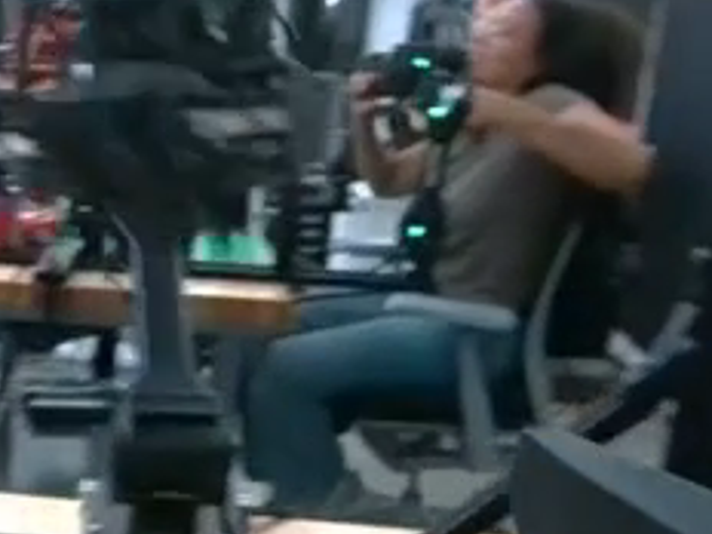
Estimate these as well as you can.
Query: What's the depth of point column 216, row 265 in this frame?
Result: 1.93 metres
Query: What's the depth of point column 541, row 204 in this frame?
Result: 2.03 metres
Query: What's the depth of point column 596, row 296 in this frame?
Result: 2.15 metres
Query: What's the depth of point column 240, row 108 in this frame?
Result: 0.47 metres
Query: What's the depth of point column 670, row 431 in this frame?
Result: 0.75 metres
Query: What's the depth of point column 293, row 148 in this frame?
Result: 0.46 metres
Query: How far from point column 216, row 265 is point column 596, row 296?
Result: 0.78 metres
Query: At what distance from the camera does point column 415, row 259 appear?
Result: 2.09 metres
